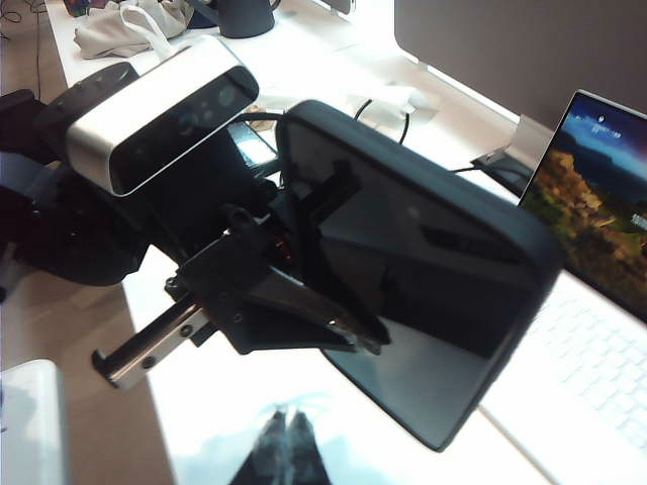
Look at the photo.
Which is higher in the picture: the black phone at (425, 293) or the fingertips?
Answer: The black phone at (425, 293).
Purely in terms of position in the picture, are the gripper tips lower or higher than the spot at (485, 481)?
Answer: Higher.
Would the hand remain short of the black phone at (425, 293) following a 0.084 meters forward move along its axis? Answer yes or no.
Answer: No
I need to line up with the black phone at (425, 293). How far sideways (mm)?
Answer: 35 millimeters to the right.
